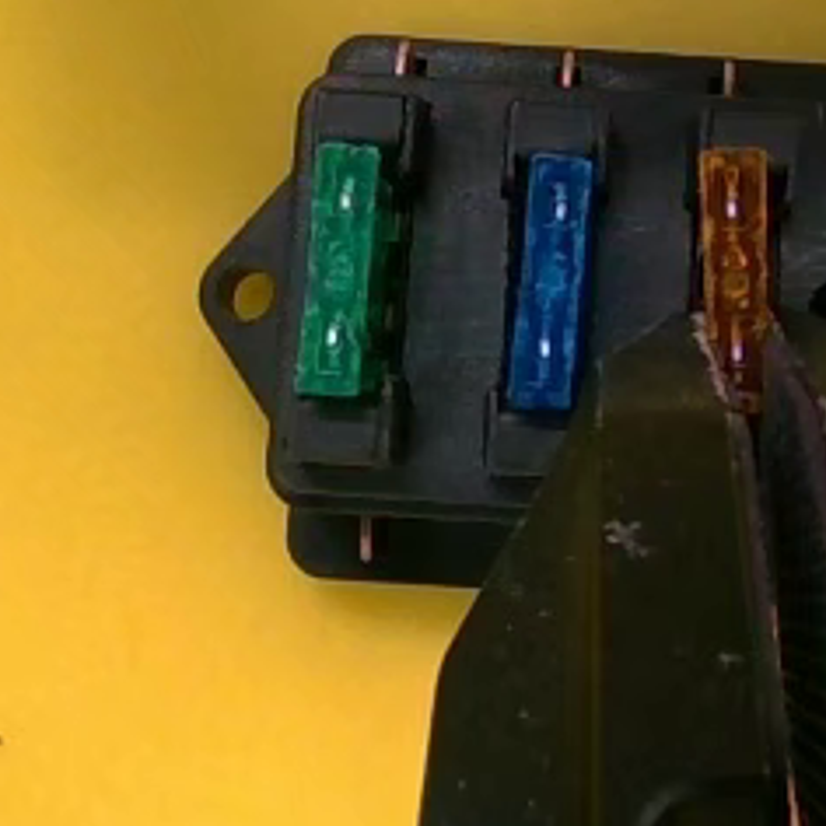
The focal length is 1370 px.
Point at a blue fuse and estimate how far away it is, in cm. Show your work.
Pixel: (561, 180)
Opposite edges: (538, 407), (566, 156)
Size in pixels = √((566 - 538)² + (407 - 156)²) = 253 px
True size ≈ 2.2 cm
Depth = focal length · true size / size in pixels = 1370 · 2.2 / 253 = 11.9 cm
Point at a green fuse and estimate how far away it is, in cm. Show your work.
Pixel: (351, 225)
Opposite edges: (336, 395), (358, 144)
Size in pixels = √((358 - 336)² + (395 - 144)²) = 252 px
True size ≈ 2.1 cm
Depth = focal length · true size / size in pixels = 1370 · 2.1 / 252 = 11.4 cm
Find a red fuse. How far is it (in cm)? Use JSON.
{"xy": [733, 173], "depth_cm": 11.3}
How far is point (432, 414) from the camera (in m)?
0.119
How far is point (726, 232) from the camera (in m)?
0.110
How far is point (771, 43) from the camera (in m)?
0.144
